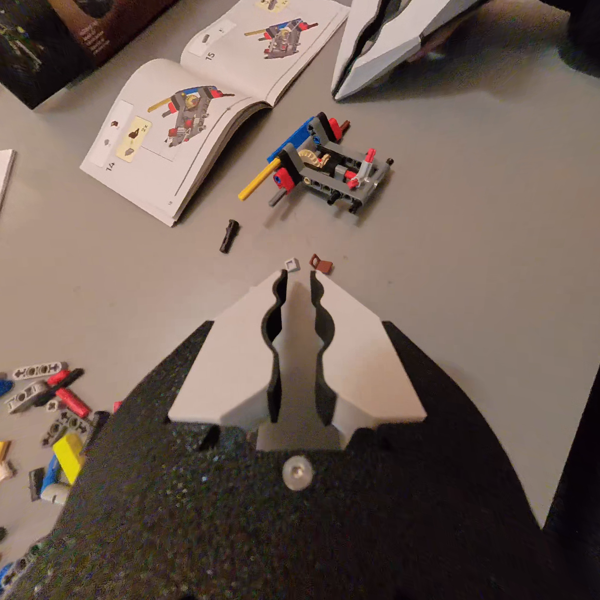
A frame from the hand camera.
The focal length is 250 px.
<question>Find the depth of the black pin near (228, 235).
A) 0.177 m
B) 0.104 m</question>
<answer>A</answer>
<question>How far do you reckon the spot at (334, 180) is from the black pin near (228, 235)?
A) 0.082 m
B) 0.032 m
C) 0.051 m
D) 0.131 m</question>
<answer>A</answer>
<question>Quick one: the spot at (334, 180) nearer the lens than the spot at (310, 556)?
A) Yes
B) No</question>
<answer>B</answer>
